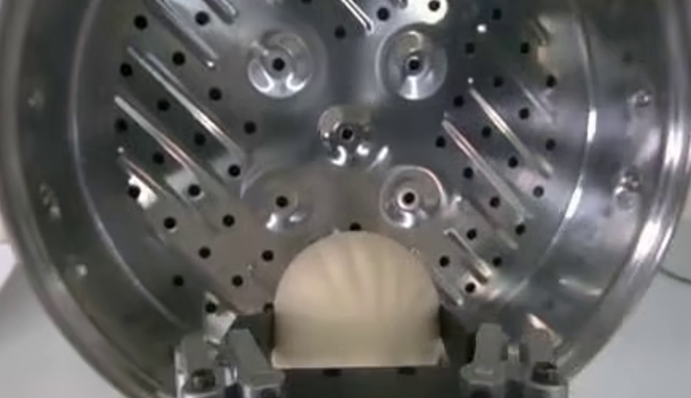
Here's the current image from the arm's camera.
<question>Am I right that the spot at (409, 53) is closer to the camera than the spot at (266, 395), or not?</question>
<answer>No</answer>
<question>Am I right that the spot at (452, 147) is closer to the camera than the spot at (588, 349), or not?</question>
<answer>No</answer>
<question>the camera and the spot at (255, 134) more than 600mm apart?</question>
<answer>No</answer>
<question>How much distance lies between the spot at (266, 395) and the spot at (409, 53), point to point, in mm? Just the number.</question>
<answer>199</answer>
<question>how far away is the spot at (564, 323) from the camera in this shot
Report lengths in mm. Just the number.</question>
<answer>268</answer>
